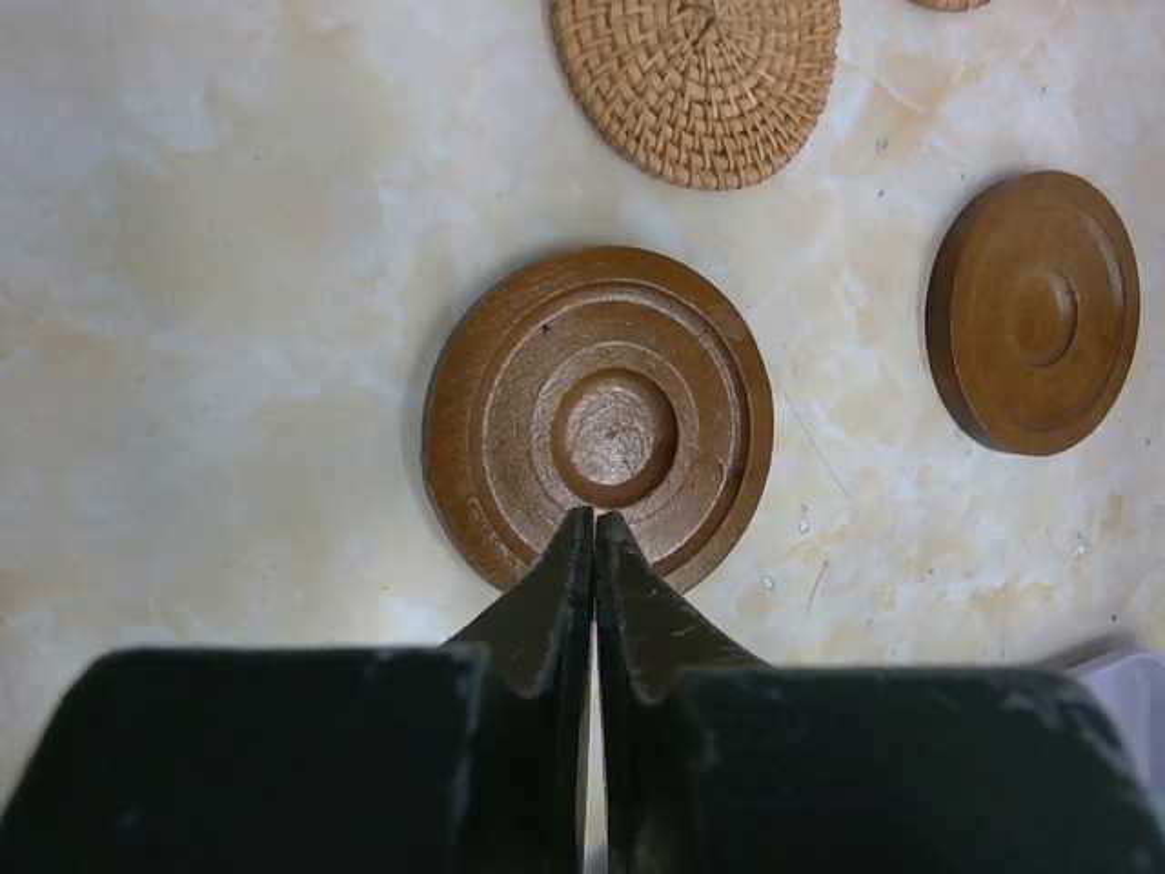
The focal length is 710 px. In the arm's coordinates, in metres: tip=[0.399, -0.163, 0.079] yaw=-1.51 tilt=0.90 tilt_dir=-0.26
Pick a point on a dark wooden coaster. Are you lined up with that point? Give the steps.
Dark wooden coaster: pixel (601, 381)
Going straight down, the gripper lands at: (526, 500)
Offset right in the image ≈ 0.023 m
Offset up in the image ≈ 0.034 m
Image right, in the arm's axes = (cos(yaw), sin(yaw)) = (cos(-1.51), sin(-1.51)) = (0.061, -0.998)
Image up, in the arm's axes = (-sin(yaw), cos(yaw)) = (0.998, 0.061)
Move = offset right × image right + offset up × image up = 0.023 × (0.061, -0.998) + 0.034 × (0.998, 0.061) = (0.035, -0.021) m
New position = tip + move = (0.399, -0.163) + (0.035, -0.021) = (0.434, -0.184) m
Distance to move = √(0.035² + (-0.021)²) = 0.041 m
Lined up (within 0.02 m)? 0.041 ≥ 0.02, so no
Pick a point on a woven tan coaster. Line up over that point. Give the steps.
Woven tan coaster: pixel (705, 90)
Going straight down, the gripper lands at: (526, 500)
Offset right in the image ≈ 0.055 m
Offset up in the image ≈ 0.122 m
Image right, in the arm's axes = (cos(yaw), sin(yaw)) = (cos(-1.51), sin(-1.51)) = (0.061, -0.998)
Image up, in the arm's axes = (-sin(yaw), cos(yaw)) = (0.998, 0.061)
Move = offset right × image right + offset up × image up = 0.055 × (0.061, -0.998) + 0.122 × (0.998, 0.061) = (0.125, -0.047) m
New position = tip + move = (0.399, -0.163) + (0.125, -0.047) = (0.524, -0.210) m
Distance to move = √(0.125² + (-0.047)²) = 0.134 m
Already lined up (within 0.02 m)? 0.134 ≥ 0.02, so no
